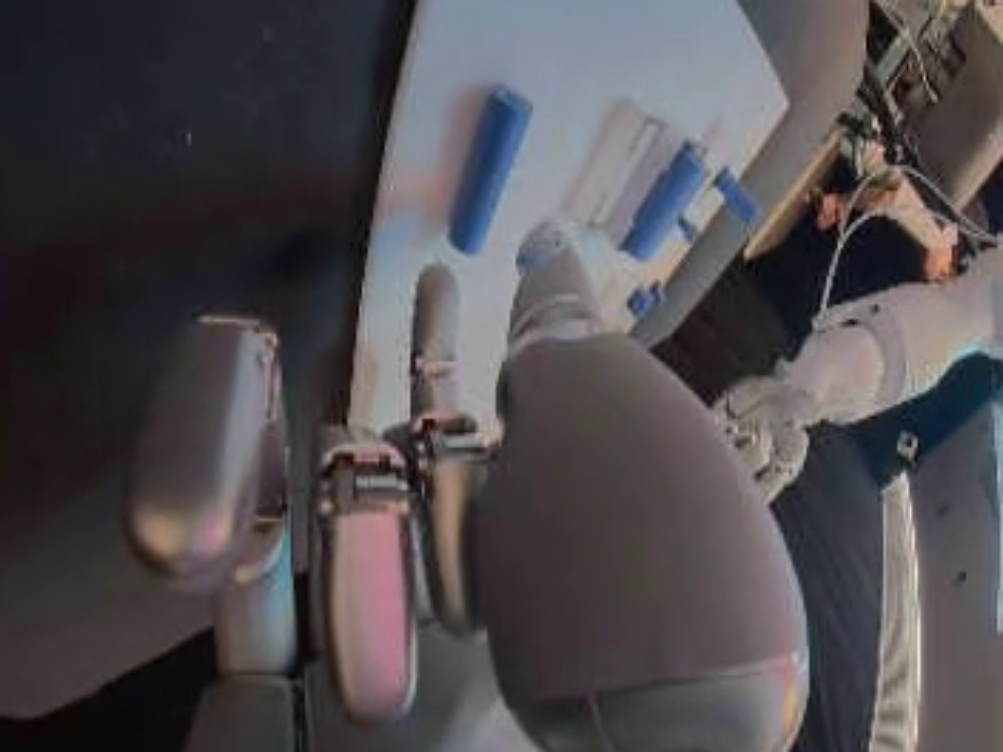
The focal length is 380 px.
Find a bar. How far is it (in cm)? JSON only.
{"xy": [491, 166], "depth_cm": 11.6}
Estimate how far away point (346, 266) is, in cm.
12.9
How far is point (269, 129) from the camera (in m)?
0.08
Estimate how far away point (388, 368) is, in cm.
18.7
